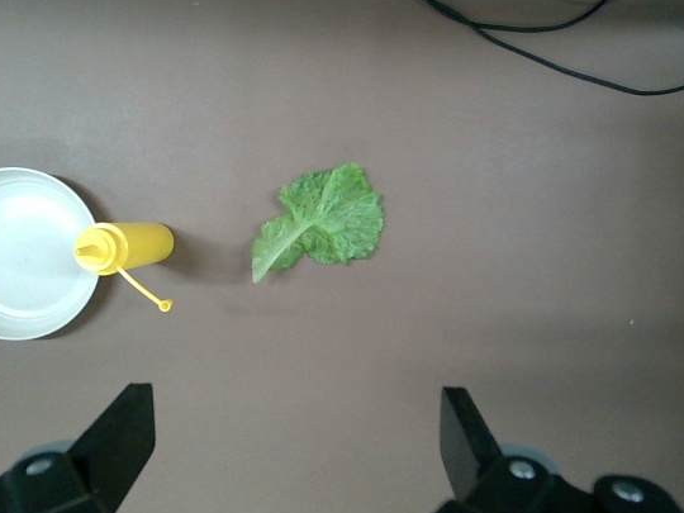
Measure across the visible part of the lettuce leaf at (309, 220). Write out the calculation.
Physical size ≈ 14.1 cm
Endpoints: (261, 231), (380, 205)
Size in the image = sqrt((380 - 261)^2 + (231 - 205)^2) = 122 px
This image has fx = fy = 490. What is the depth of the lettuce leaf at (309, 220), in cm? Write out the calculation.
Distance = focal length * physical size / size in the image = 490 * 14.1 / 122 = 56.6 cm
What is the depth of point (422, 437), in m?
0.587
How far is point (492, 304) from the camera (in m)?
0.584
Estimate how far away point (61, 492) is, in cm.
9.8
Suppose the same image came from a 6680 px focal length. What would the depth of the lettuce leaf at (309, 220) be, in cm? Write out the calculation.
Distance = focal length * physical size / size in the image = 6680 * 14.1 / 122 = 772.0 cm
